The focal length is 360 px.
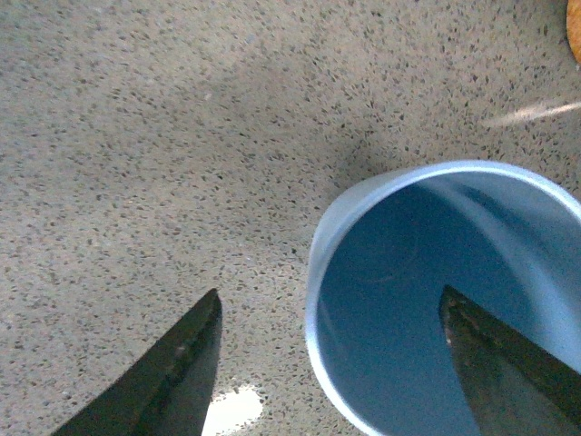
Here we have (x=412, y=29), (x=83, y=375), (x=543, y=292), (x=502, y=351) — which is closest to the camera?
(x=502, y=351)

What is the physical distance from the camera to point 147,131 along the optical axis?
0.627ft

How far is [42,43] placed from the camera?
0.188 m

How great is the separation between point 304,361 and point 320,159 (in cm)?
11.1

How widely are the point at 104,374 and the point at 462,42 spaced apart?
0.863ft

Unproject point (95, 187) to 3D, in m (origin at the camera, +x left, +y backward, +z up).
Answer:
(0.105, -0.194, 0.019)

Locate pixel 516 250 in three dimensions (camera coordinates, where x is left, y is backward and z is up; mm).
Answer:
(-75, -119, -9)

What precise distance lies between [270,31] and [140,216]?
4.69 inches

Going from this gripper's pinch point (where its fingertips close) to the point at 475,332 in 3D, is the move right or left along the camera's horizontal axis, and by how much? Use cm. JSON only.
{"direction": "right", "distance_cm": 3.3}

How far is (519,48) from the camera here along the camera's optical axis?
18.2cm

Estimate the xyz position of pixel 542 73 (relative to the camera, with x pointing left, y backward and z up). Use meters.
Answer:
(-0.129, -0.183, 0.077)

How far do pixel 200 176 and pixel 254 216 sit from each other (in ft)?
0.118

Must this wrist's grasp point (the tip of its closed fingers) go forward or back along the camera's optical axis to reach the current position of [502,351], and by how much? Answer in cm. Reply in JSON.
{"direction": "back", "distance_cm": 2.7}

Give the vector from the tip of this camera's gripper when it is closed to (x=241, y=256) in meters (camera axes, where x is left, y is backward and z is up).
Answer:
(0.036, -0.095, 0.003)

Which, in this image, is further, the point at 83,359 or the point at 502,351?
the point at 83,359

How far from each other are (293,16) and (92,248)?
0.163 metres

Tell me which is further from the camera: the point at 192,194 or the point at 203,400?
the point at 192,194

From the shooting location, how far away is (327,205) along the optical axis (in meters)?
0.192

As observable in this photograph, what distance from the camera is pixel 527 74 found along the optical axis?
18.3 cm

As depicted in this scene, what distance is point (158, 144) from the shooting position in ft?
0.629

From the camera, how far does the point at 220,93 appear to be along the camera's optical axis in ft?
0.620

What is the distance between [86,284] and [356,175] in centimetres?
15.9

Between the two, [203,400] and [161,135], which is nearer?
[203,400]

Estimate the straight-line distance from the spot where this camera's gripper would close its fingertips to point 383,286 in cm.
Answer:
8.8

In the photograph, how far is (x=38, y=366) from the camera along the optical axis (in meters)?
0.203

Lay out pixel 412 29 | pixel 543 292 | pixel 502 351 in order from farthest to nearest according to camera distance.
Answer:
pixel 412 29 → pixel 543 292 → pixel 502 351

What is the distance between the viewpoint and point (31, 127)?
0.191m
